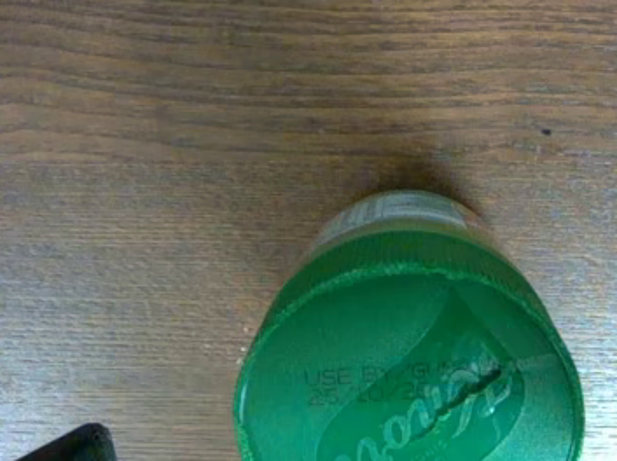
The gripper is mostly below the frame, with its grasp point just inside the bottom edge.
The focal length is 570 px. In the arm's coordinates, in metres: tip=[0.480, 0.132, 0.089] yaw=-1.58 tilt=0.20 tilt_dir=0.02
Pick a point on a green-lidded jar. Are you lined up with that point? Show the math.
Green-lidded jar: at (413, 416)
Spot straight below the gripper: (389, 418)
Gap right in the picture ~ 0.004 m
Gap up in the picture ~ 0.000 m
Picture right, in the arm's axes = (cos(yaw), sin(yaw)) = (cos(-1.58), sin(-1.58)) = (-0.009, -1.000)
Picture up, in the arm's axes = (-sin(yaw), cos(yaw)) = (1.000, -0.009)
Move = gap right * picture right + gap up * picture up = 0.004 * (-0.009, -1.000) + 0.000 * (1.000, -0.009) = (0.000, -0.004) m
Goal = tip + move = (0.480, 0.132) + (0.000, -0.004) = (0.480, 0.128) m
Distance to move = sqrt(0.000**2 + (-0.004)**2) = 0.004 m
Lined up (within 0.02 m)? 0.004 < 0.02, so yes
